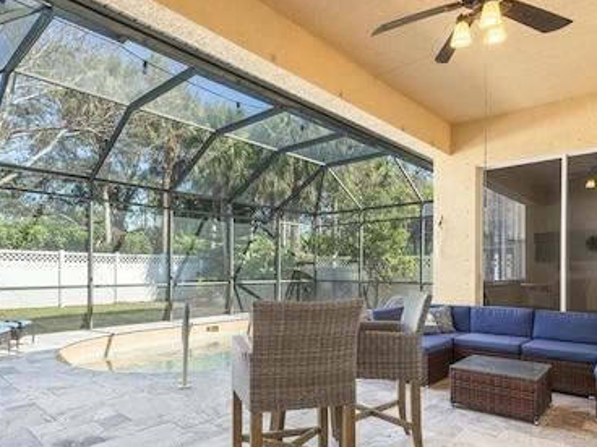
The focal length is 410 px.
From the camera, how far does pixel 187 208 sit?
25.0 ft

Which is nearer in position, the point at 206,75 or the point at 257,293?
the point at 206,75

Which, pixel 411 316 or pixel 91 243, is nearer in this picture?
pixel 411 316

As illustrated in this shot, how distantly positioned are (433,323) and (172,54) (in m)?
4.05

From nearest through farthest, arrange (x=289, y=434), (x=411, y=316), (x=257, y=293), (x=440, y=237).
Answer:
(x=289, y=434) → (x=411, y=316) → (x=440, y=237) → (x=257, y=293)

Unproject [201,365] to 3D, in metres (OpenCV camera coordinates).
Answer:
(-1.42, 2.08, 5.72)

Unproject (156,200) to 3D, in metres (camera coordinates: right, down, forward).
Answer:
(-2.53, -0.38, 7.18)

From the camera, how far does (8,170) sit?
5.71 m

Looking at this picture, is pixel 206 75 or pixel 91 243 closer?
pixel 206 75

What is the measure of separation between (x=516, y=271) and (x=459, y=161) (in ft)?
5.34

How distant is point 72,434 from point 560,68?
17.4 ft

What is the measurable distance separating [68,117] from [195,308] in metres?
3.91

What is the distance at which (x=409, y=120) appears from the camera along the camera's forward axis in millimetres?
4978

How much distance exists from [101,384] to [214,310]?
429 centimetres

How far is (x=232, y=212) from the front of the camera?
27.2 feet

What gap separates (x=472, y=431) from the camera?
298cm

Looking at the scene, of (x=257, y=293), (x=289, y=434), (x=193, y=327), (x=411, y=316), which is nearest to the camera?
(x=289, y=434)

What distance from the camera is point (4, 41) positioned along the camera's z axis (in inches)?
168

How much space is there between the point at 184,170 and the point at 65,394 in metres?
4.49

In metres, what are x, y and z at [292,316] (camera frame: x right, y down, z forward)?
(-0.03, 0.44, 1.85)

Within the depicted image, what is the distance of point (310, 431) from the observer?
2211 mm

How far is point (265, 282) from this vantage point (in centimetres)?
887

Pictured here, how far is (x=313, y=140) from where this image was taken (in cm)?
725
